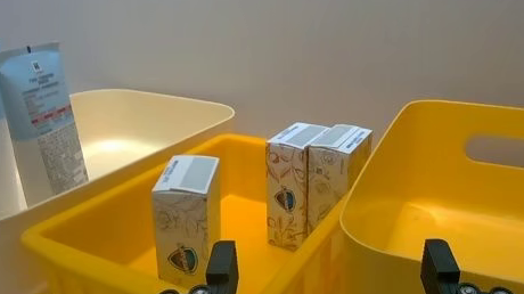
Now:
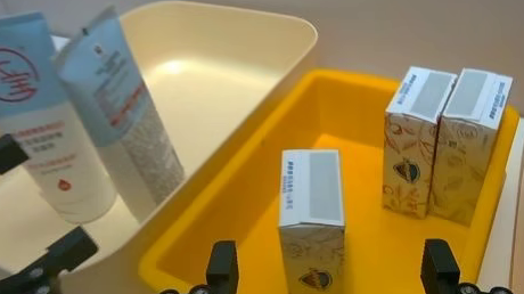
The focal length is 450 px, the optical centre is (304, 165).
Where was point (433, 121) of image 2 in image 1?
[301, 148]
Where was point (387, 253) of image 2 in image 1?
[265, 274]
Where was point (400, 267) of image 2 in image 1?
[273, 284]
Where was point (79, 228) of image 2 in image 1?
out of view
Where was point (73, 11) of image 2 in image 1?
hidden
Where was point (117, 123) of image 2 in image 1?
[38, 123]
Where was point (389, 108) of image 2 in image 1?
[269, 140]
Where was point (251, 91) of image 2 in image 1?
hidden
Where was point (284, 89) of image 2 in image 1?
[195, 141]
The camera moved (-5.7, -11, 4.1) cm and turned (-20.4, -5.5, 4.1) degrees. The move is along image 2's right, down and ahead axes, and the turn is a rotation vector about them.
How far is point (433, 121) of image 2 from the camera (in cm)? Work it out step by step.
Match in image 1: (301, 148)
Lens distortion: small
Corrected for the turn = (301, 148) rotated by (20.4, 5.5, -4.1) degrees = (339, -24)
Shift in y = -24 - 121 = -145 px
Pixels from centre = -24 - 165 = -189 px
Depth = (focal length * move down - pixels from centre * move ahead) / shift = (450 * (-11) - (-189) * 4.1) / (-145) = (-4950 - (-774.9)) / (-145) = -4175.1 / (-145) = 28.8 cm
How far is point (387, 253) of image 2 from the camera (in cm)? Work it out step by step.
Match in image 1: (265, 274)
Lens distortion: small
Corrected for the turn = (265, 274) rotated by (20.4, 5.5, -4.1) degrees = (311, 112)
Shift in y = 112 - 253 = -141 px
Pixels from centre = 112 - 165 = -53 px
Depth = (focal length * move down - pixels from centre * move ahead) / shift = (450 * (-11) - (-53) * 4.1) / (-141) = (-4950 - (-217.3)) / (-141) = -4732.7 / (-141) = 33.6 cm
